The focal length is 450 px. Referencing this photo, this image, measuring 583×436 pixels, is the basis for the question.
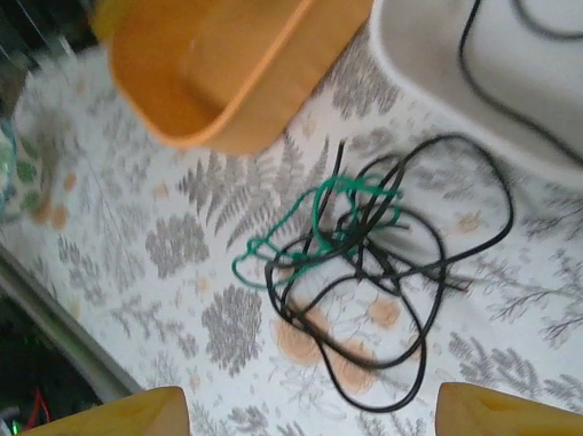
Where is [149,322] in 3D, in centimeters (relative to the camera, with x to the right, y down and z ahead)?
(-11.7, 8.6, 36.8)

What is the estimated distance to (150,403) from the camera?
81 millimetres

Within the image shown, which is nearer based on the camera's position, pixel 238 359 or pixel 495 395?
pixel 495 395

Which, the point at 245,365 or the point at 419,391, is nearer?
the point at 419,391

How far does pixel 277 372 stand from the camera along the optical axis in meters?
0.291

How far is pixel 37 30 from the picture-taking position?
0.643ft

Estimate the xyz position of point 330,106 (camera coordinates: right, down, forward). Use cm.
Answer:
(2.7, -7.5, 30.7)

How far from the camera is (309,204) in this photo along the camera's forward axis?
0.302m

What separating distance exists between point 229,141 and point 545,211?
189 millimetres

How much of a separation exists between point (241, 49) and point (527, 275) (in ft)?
0.874

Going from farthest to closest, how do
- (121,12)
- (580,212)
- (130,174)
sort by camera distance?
(130,174) > (121,12) > (580,212)

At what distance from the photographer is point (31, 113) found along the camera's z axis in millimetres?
545

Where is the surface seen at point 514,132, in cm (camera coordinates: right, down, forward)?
(11.8, -4.6, 23.4)

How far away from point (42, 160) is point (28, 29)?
0.323 m

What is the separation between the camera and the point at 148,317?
370 millimetres

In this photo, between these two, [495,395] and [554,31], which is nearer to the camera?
[495,395]

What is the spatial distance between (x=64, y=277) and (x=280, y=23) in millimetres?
317

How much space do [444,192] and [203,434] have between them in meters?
0.236

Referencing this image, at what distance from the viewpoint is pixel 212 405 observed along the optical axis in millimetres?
316

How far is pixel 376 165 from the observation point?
0.279 meters

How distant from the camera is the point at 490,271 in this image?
0.230 metres

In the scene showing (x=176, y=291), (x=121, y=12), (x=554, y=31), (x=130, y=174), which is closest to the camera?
(x=554, y=31)

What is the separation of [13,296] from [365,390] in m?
0.426
